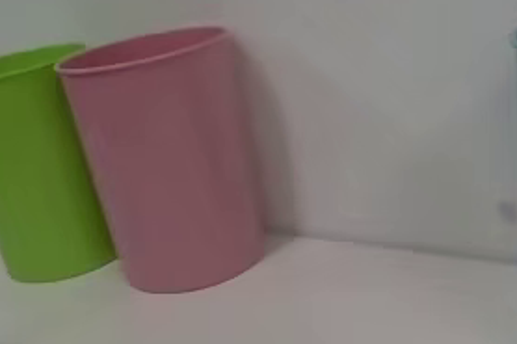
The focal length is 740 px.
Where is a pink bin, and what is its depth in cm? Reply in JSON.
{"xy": [166, 144], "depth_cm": 59.5}
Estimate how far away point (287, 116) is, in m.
0.665
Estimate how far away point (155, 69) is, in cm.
56.6
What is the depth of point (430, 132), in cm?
59.3
